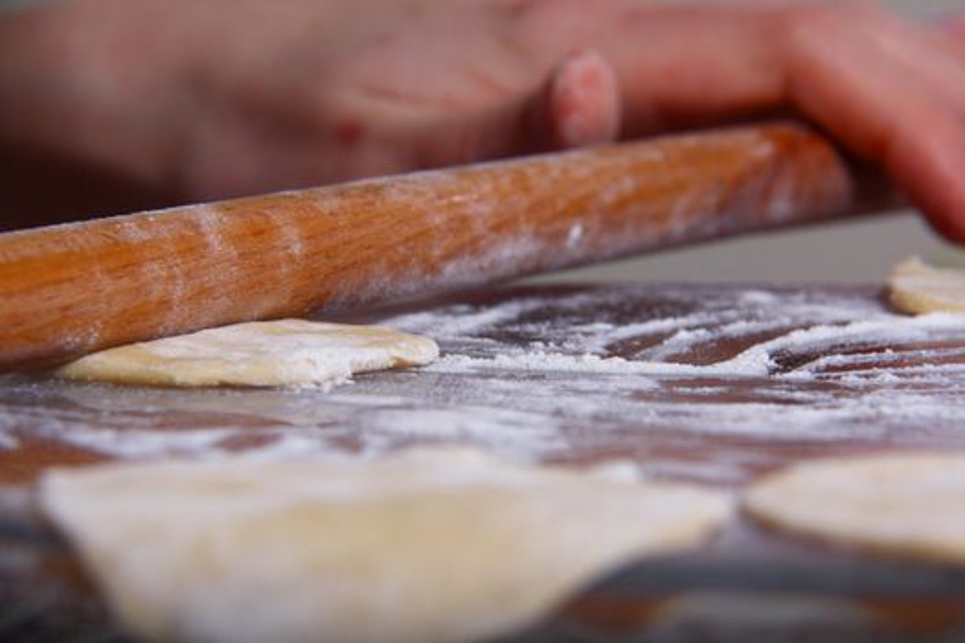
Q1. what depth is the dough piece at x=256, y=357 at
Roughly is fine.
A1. 49 cm

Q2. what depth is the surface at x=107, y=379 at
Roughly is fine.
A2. 48 cm

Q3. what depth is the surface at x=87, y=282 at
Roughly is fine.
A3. 47 cm

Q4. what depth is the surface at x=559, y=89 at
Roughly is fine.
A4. 67 cm

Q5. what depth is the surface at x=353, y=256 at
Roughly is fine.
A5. 53 cm

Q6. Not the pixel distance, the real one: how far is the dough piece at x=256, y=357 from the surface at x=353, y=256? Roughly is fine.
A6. 5 cm

